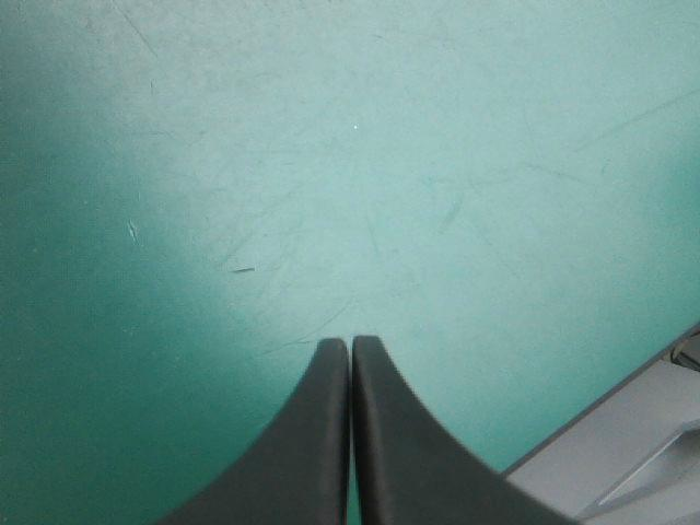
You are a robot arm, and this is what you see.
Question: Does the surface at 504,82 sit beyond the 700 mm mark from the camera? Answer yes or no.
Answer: no

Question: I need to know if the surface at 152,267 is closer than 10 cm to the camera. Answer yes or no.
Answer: no

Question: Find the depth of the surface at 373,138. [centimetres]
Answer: 26.1 cm

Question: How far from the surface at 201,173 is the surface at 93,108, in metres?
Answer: 0.060 m

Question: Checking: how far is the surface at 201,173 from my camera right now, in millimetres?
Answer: 250 mm

